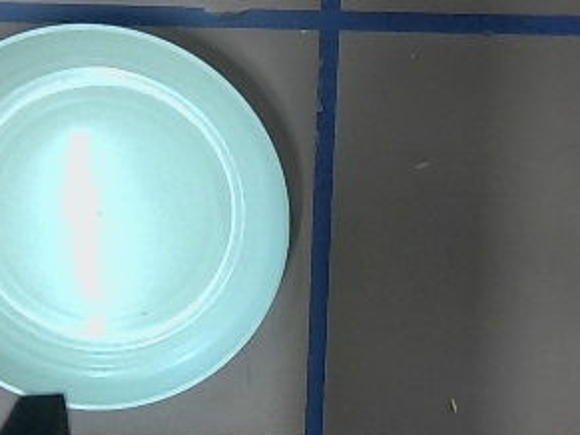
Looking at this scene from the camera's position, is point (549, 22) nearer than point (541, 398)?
Yes

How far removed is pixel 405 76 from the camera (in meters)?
0.478

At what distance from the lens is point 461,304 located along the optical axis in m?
0.500

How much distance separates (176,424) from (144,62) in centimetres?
19.6

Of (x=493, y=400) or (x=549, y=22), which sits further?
(x=493, y=400)

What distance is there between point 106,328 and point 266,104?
146 millimetres

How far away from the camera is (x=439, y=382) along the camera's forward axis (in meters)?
0.507

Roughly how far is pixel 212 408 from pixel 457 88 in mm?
216

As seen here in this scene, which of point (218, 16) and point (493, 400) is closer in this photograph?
point (218, 16)

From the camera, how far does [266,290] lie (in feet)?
1.602

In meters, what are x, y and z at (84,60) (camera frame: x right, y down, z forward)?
(-0.105, -0.080, 0.467)

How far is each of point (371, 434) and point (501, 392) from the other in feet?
0.244

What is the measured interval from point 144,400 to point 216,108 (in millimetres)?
159

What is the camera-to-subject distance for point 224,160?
478 mm

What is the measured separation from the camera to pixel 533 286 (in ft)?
1.637

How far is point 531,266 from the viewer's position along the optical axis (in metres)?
0.497

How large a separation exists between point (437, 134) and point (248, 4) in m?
0.119

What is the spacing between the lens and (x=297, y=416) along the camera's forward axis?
0.509m

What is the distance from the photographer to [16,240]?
0.483 m

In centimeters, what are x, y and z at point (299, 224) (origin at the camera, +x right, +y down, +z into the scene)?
(0.5, 0.4, 49.0)

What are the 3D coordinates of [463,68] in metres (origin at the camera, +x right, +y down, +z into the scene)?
(0.090, -0.077, 0.478)
